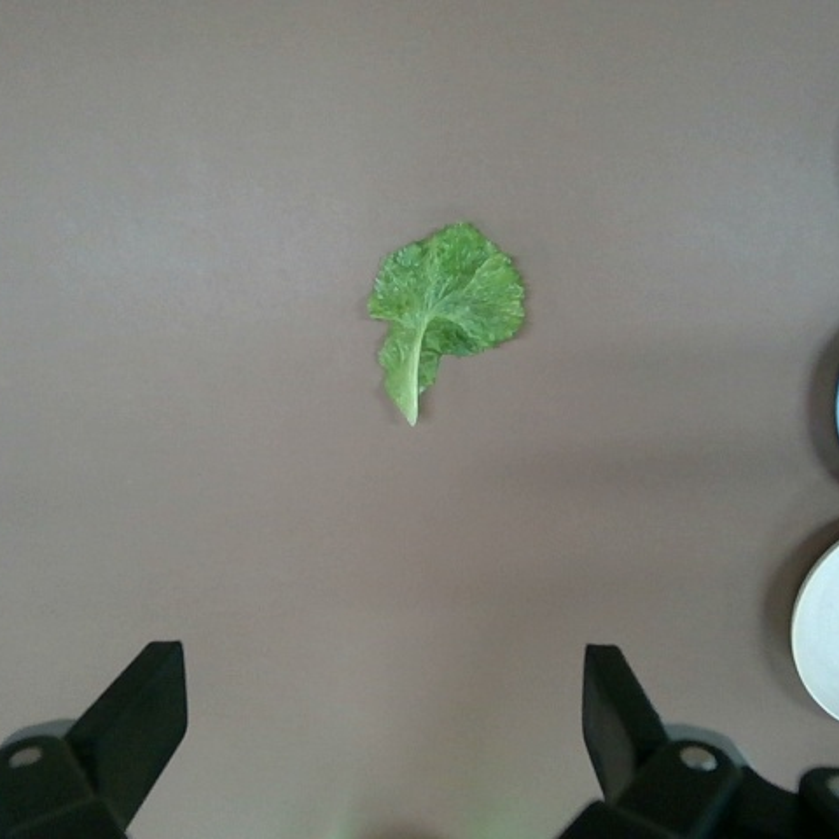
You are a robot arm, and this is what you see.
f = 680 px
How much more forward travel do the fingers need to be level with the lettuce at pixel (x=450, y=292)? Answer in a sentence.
The remaining forward travel before the fingers are even with the lettuce at pixel (x=450, y=292) is 16.7 inches.
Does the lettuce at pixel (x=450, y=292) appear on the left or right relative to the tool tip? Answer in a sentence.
To reach the lettuce at pixel (x=450, y=292), the hand has to go right.
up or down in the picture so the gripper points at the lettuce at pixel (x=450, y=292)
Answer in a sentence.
In the wrist camera frame, the gripper points at the lettuce at pixel (x=450, y=292) by going up.
